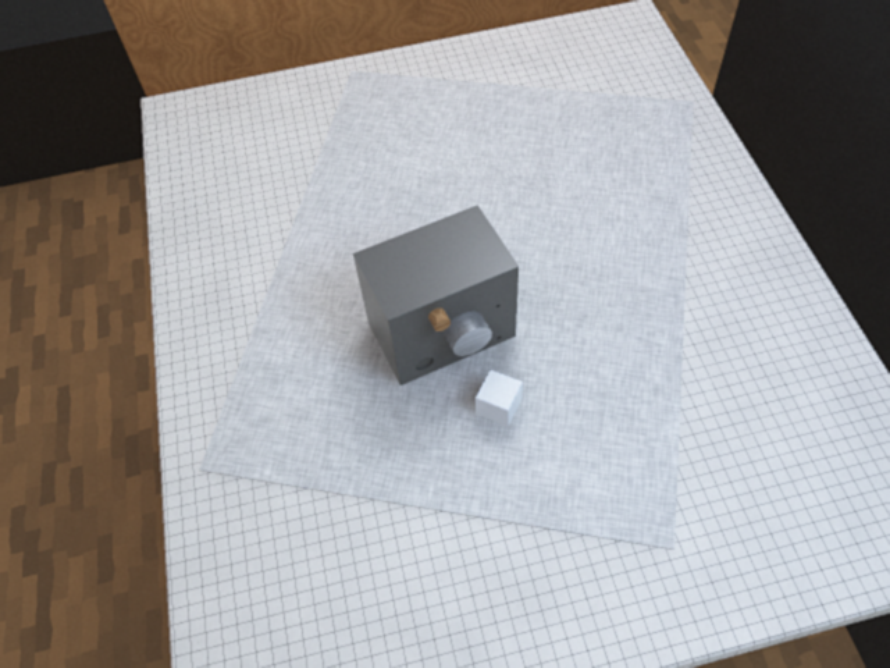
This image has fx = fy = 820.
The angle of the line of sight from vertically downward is 33°.
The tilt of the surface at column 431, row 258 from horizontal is 0°.
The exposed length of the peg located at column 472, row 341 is 0.019 m.
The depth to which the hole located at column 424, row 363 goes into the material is 0.004 m.
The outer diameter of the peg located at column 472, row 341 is 0.037 m.
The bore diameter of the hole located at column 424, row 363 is 0.018 m.
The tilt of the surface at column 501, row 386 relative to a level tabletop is 0°.
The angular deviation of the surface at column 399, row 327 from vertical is 0°.
